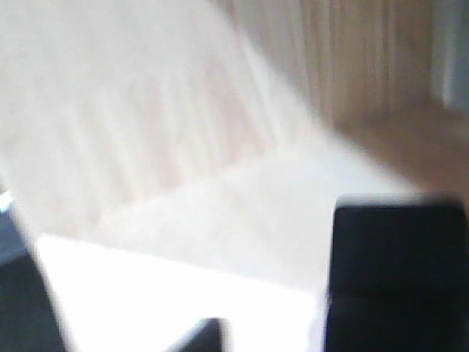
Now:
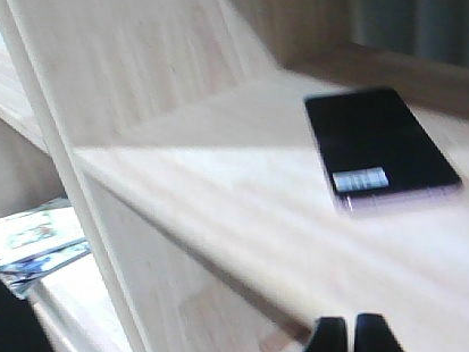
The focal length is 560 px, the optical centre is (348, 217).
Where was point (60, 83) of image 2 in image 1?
[15, 163]
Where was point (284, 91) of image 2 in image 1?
[320, 175]
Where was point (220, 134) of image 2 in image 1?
[218, 241]
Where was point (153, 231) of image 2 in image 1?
hidden
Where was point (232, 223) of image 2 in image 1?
out of view
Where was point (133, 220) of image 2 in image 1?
hidden
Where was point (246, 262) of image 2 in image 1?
out of view
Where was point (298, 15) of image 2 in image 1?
[359, 67]
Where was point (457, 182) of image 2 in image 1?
out of view
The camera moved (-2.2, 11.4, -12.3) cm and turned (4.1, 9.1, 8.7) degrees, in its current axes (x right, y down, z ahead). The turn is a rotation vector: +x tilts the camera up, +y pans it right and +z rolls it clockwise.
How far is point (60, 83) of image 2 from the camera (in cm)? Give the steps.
In image 1: (15, 163)
Lens distortion: small
Corrected for the turn = (15, 163) rotated by (-4.1, -9.1, -8.7) degrees = (-120, 263)
Disparity in x = -120 - 60 = -180 px
Pixels from centre = -120 - 348 = -468 px
Depth = (focal length * move right - pixels from centre * move ahead) / disparity = (560 * (-2.2) - (-468) * (-12.3)) / (-180) = (-1232 - 5756.4) / (-180) = -6988.4 / (-180) = 38.8 cm
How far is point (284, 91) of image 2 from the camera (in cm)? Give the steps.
In image 1: (320, 175)
Lens distortion: small
Corrected for the turn = (320, 175) rotated by (-4.1, -9.1, -8.7) degrees = (227, 226)
Disparity in y = 226 - 91 = 135 px
Pixels from centre = 226 - 217 = 9 px
Depth = (focal length * move down - pixels from centre * move ahead) / disparity = (560 * 11.4 - 9 * (-12.3)) / 135 = (6384 - (-110.7)) / 135 = 6494.7 / 135 = 48.1 cm
